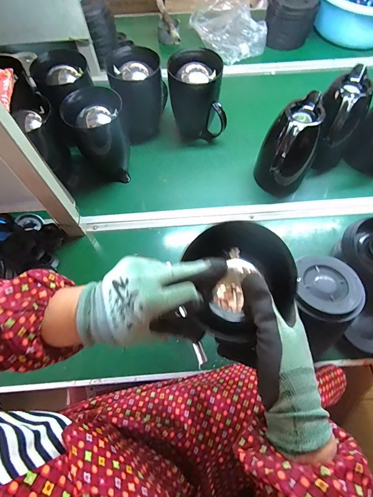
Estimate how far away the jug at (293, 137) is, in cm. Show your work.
Edges: (318, 91), (267, 192)
Real span ~ 26.0 cm
Span in pixels = sqrt((318 - 267)**2 + (192 - 91)**2) = 113 px
Focal length ~ 280 px
Distance = focal length * real span / span in pixels = 280 * 26.0 / 113 = 64.4 cm
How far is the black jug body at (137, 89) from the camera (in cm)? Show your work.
Edges: (125, 46), (149, 140)
Real span ~ 25.5 cm
Span in pixels = sqrt((149 - 125)**2 + (140 - 46)**2) = 97 px
Distance = focal length * real span / span in pixels = 280 * 25.5 / 97 = 73.6 cm
